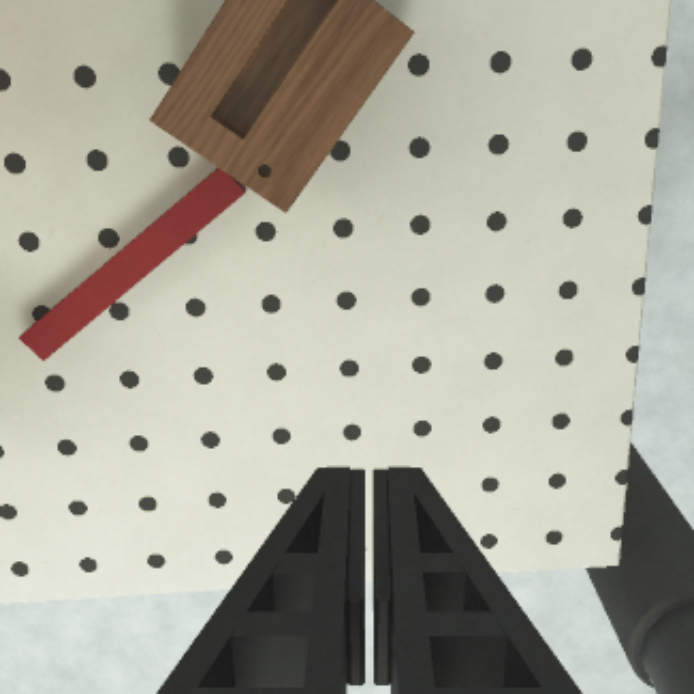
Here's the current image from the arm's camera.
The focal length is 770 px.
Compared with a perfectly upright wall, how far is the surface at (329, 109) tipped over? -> 90 degrees
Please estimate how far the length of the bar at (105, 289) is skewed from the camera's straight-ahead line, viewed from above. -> 54 degrees
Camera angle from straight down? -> 24 degrees
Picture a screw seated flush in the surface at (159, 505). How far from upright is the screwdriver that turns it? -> 0 degrees
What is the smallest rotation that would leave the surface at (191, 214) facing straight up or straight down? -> 1 degree
